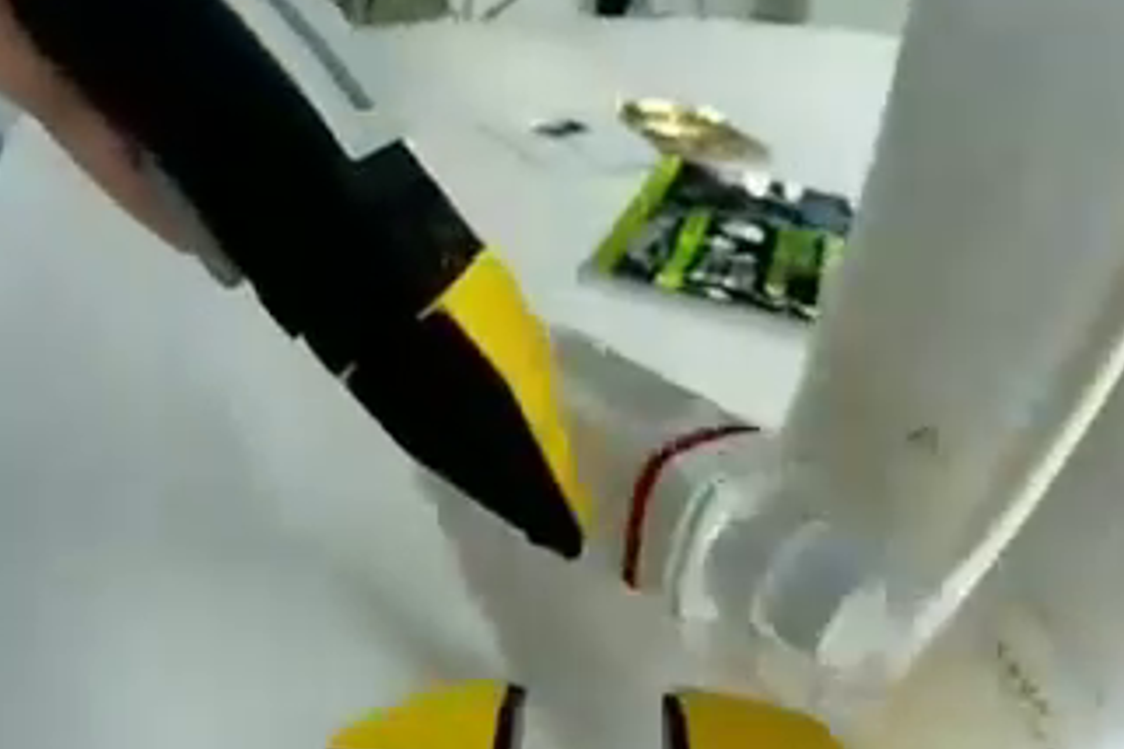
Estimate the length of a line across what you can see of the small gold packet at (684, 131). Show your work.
Actual size ~ 7.6 cm
Endpoints: (621, 116), (767, 152)
Apparent size = sqrt((767 - 621)**2 + (152 - 116)**2) = 150 px
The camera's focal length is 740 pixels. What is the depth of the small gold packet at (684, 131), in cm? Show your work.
Depth = focal length * actual size / apparent size = 740 * 7.6 / 150 = 37.5 cm
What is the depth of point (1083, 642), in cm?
7.1
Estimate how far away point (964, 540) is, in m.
0.091
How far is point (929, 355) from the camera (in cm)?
9.5
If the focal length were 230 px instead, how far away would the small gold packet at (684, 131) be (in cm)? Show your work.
Depth = focal length * actual size / apparent size = 230 * 7.6 / 150 = 11.7 cm
